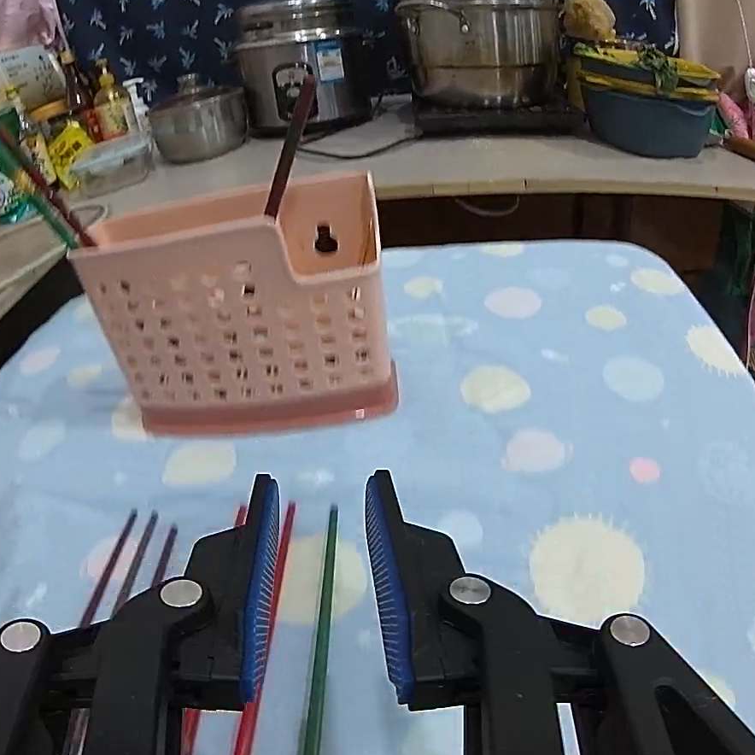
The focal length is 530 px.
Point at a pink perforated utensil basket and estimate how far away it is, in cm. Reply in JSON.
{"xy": [237, 329], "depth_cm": 30.8}
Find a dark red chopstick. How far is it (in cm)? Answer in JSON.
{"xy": [246, 737], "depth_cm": 18.9}
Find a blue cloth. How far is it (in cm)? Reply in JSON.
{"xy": [602, 459], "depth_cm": 27.5}
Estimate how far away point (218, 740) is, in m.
0.190
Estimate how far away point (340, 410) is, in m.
0.344
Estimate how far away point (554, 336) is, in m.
0.375
